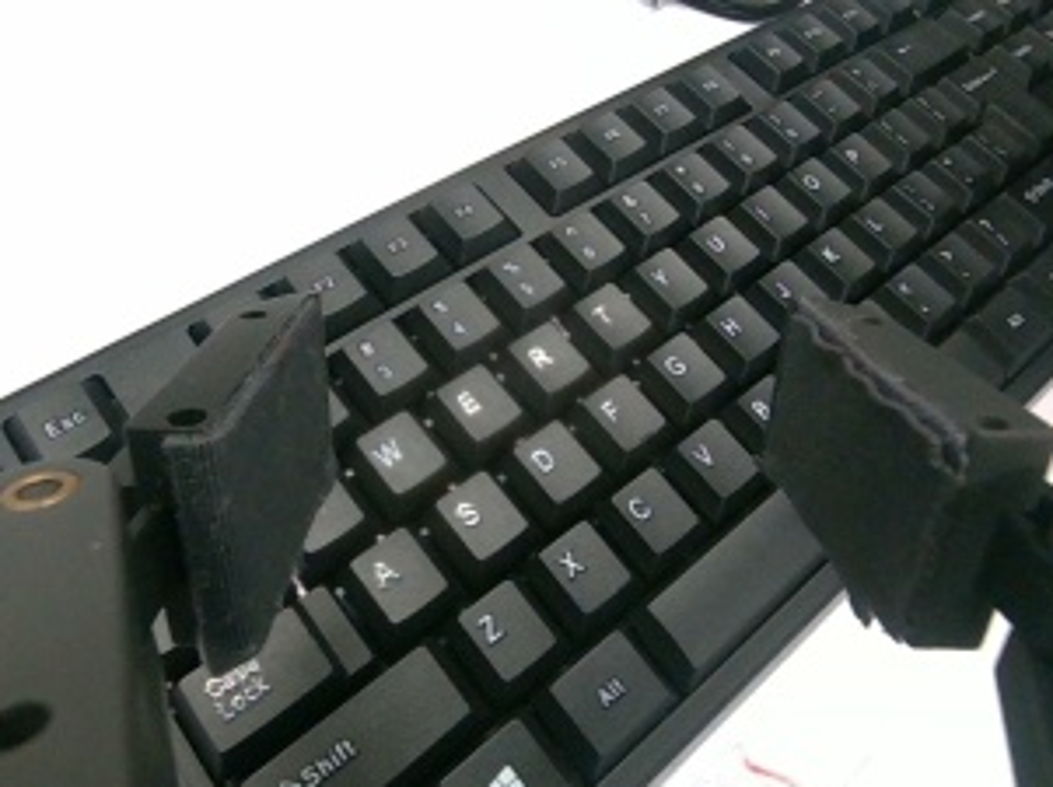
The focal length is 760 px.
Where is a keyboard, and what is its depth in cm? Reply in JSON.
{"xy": [564, 578], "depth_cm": 13.9}
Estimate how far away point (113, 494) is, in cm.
7.5
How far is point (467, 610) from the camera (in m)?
0.13
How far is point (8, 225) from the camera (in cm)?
18.0
